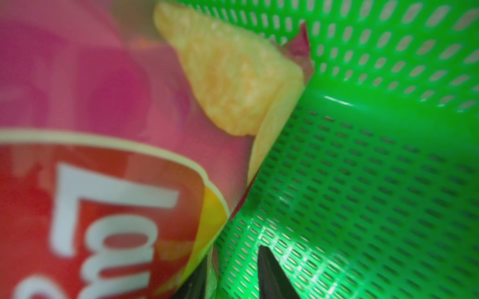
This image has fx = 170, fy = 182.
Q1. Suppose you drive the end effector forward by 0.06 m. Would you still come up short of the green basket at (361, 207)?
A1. nope

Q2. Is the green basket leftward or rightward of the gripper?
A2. right

